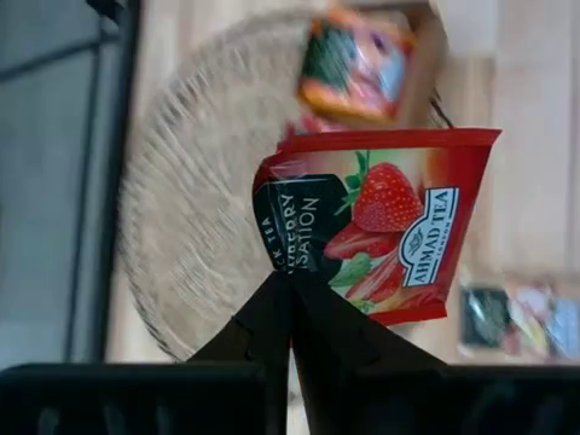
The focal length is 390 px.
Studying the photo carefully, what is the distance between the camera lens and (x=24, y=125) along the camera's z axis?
2.256m

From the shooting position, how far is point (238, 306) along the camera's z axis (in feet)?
1.224

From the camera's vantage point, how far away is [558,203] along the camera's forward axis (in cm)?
26.8

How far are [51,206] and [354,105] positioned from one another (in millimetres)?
2224

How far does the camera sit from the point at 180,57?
450mm

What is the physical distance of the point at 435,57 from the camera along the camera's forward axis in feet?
0.935

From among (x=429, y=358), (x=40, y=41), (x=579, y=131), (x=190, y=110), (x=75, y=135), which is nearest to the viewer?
(x=429, y=358)

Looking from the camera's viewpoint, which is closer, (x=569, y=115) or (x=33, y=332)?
(x=569, y=115)

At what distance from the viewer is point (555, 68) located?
0.905 feet

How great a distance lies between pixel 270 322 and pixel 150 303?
0.396 meters

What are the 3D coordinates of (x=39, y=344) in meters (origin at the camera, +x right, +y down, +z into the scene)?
(-1.350, 0.687, 1.979)

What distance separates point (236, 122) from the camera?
396 mm

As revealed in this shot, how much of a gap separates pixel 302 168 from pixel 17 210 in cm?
266.1

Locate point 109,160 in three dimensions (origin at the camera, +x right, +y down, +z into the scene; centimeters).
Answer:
(-22.7, -7.2, 47.3)

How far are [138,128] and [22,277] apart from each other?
7.166ft

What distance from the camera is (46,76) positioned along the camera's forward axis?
2192 mm

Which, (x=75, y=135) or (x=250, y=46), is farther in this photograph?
(x=75, y=135)

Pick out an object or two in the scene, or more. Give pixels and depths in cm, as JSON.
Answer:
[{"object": "red tea sachet", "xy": [381, 224], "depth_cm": 11.3}]
